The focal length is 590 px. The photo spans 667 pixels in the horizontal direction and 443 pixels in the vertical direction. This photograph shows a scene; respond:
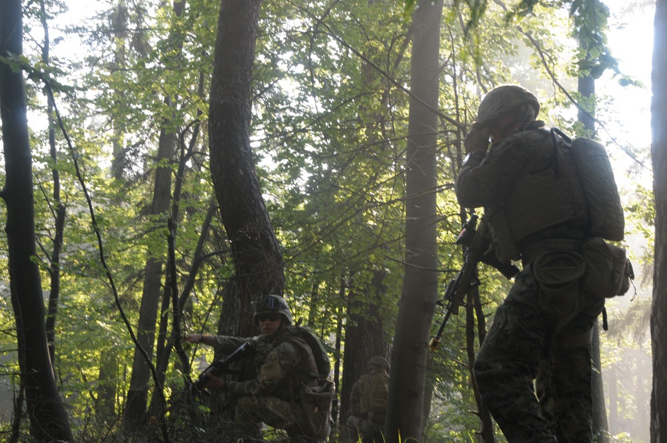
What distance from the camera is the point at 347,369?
41.6 ft

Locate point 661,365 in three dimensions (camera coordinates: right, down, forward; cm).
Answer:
(193, 85, 347)

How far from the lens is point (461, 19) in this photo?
6645mm

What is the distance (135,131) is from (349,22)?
25.8ft

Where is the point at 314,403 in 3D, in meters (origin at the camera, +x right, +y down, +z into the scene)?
(-0.18, 1.67, 5.43)

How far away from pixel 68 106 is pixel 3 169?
13.2 feet

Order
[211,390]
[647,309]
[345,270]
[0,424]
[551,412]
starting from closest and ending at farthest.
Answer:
[551,412] → [211,390] → [0,424] → [345,270] → [647,309]

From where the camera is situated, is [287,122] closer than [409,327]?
No

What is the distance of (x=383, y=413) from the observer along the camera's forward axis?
973cm

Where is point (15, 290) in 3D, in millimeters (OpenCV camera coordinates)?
(-3619, 786, 6707)

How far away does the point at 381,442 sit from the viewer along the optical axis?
9.60 meters

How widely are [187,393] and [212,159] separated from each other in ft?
9.51

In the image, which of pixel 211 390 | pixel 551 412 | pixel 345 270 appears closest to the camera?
pixel 551 412

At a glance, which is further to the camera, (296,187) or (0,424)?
(296,187)

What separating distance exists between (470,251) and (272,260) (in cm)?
288

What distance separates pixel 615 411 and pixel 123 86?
55045 millimetres

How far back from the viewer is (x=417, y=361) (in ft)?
18.5

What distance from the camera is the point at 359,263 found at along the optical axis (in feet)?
26.1

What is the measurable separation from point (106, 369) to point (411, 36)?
45.6 feet

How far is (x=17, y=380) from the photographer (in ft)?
23.4

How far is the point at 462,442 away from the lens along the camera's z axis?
13258 millimetres

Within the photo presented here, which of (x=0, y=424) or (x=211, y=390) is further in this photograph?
(x=0, y=424)

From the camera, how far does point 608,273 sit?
308cm
